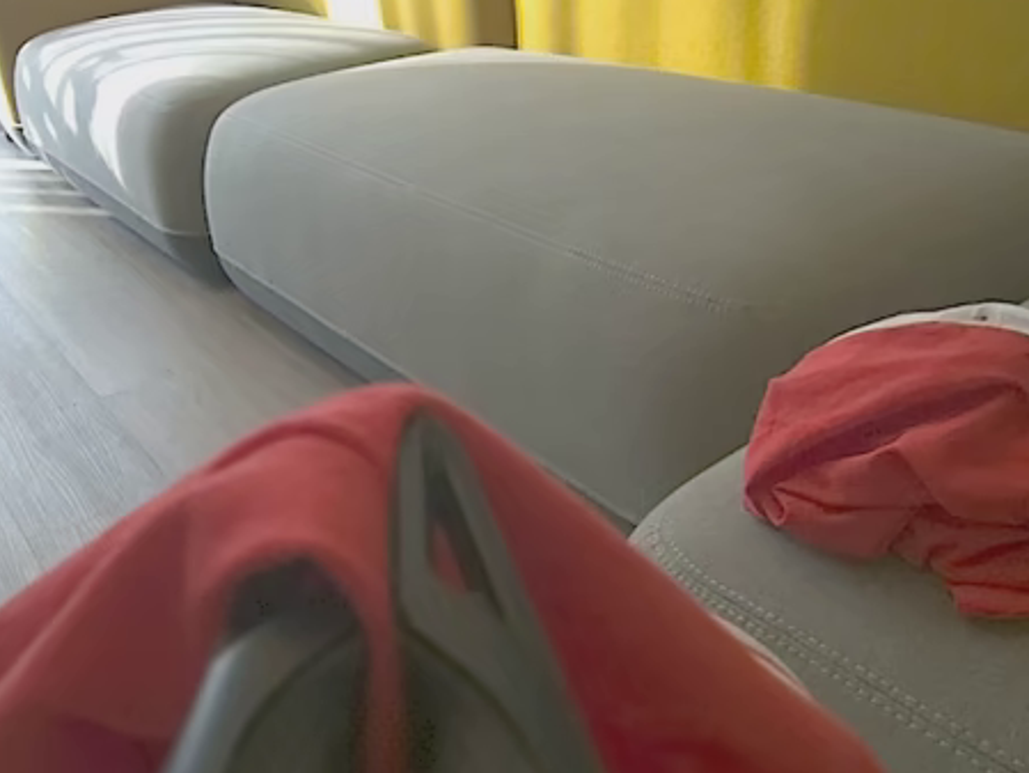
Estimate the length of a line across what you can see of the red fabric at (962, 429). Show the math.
Actual size: about 11.4 cm
Edge pixels: (905, 559), (1006, 330)
Apparent size = sqrt((1006 - 905)^2 + (559 - 330)^2) = 250 px
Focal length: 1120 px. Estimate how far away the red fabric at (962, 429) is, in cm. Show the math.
Depth = focal length * actual size / apparent size = 1120 * 11.4 / 250 = 51.1 cm
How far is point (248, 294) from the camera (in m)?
1.746
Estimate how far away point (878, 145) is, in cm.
108.1
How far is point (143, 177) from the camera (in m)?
1.941
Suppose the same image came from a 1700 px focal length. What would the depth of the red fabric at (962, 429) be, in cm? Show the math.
Depth = focal length * actual size / apparent size = 1700 * 11.4 / 250 = 77.5 cm
